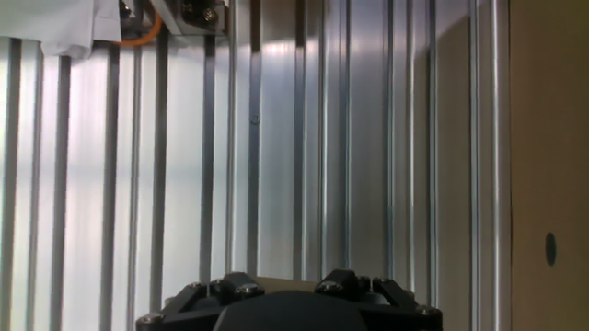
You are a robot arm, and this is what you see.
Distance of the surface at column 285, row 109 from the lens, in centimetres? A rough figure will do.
37 cm
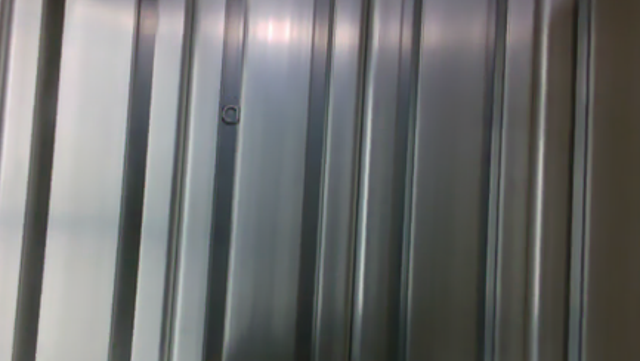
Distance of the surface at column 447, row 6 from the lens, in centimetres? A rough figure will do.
31 cm
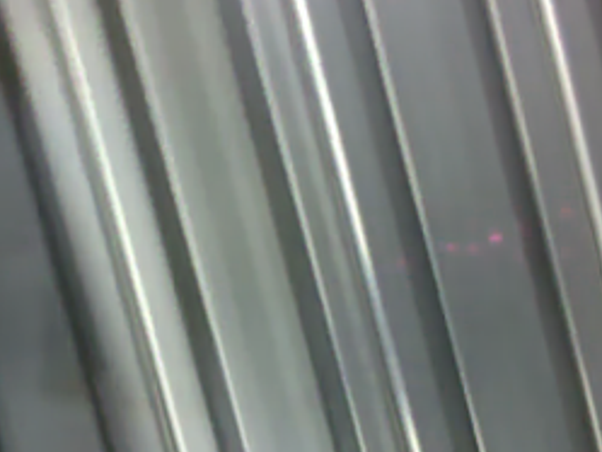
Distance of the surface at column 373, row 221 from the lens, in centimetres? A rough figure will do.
43 cm
